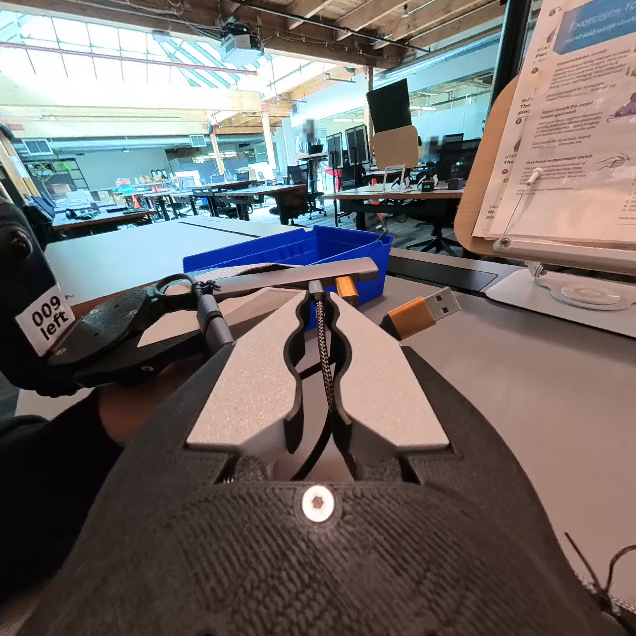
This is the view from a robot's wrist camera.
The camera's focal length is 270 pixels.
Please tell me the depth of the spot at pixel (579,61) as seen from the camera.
Approximately 30.6 centimetres.

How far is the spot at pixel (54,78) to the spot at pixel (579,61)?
Approximately 717.6 centimetres.

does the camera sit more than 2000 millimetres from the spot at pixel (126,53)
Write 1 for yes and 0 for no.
1

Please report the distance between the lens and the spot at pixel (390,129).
Approximately 172.9 centimetres.

